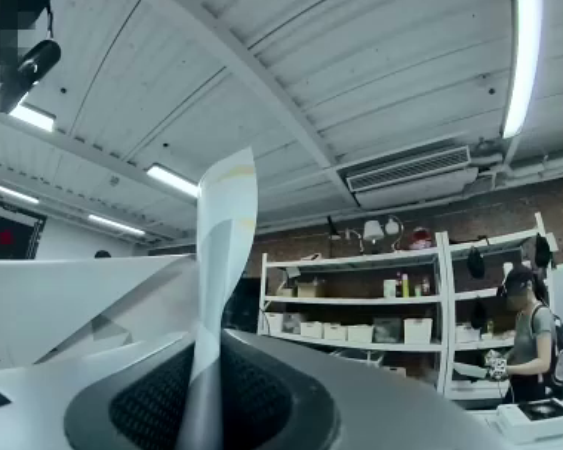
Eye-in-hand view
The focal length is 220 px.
### Which of these is closer to the viewer: the spot at pixel (x=80, y=79) or the spot at pixel (x=65, y=67)?
the spot at pixel (x=65, y=67)

### Say which is nearer to the lens: the spot at pixel (x=178, y=148) or the spot at pixel (x=120, y=62).
the spot at pixel (x=120, y=62)

### Would the spot at pixel (x=184, y=131) be more than 0.84 m from the camera in this shot?
yes

### What's the distance between the spot at pixel (x=184, y=131) and the spot at pixel (x=298, y=150)?
around 1.37 m

### In this picture, how far from the camera is the spot at pixel (x=298, y=150)?
around 2.74 m

### How far is the spot at pixel (x=220, y=119) from me, looking through this camera?
around 2.02 m

